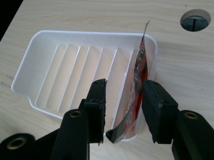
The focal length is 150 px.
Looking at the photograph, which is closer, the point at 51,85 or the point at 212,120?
the point at 212,120

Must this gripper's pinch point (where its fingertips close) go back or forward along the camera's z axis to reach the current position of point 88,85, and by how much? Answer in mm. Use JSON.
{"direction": "forward", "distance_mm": 130}

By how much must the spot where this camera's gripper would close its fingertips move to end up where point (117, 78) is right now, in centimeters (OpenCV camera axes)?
(0.6, -0.9, 13.0)

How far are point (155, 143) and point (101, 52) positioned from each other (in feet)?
0.56

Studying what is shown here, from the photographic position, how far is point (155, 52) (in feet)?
0.59

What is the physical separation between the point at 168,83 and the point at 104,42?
0.423ft

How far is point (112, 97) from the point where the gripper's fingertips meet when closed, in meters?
0.12

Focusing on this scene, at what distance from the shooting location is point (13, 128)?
0.35m

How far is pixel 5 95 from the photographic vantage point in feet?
1.31

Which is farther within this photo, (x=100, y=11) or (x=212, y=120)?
(x=100, y=11)

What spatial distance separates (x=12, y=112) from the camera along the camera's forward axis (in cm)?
37.0

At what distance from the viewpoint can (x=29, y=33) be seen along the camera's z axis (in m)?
0.44

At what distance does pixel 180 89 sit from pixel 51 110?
0.22 m

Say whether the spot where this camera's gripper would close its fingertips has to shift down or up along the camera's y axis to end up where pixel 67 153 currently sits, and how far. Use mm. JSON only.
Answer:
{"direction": "down", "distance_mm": 18}

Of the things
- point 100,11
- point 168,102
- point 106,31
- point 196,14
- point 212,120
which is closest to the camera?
point 168,102

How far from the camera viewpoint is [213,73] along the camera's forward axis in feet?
0.74

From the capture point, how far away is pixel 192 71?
238 mm

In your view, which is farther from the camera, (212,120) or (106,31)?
(106,31)

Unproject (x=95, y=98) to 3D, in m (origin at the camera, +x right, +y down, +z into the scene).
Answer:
(-0.006, 0.010, 0.078)

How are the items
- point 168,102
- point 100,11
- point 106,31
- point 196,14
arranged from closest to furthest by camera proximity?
point 168,102 < point 196,14 < point 106,31 < point 100,11

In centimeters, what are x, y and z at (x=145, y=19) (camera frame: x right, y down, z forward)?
(8.1, -12.9, 30.3)

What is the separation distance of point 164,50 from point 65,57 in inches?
7.25

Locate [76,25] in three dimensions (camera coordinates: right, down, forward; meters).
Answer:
(-0.078, -0.140, 0.375)

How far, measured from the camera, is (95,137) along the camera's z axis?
79mm

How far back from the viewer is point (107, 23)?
1.110 ft

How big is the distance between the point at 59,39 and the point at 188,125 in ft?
0.88

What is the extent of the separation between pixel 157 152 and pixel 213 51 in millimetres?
189
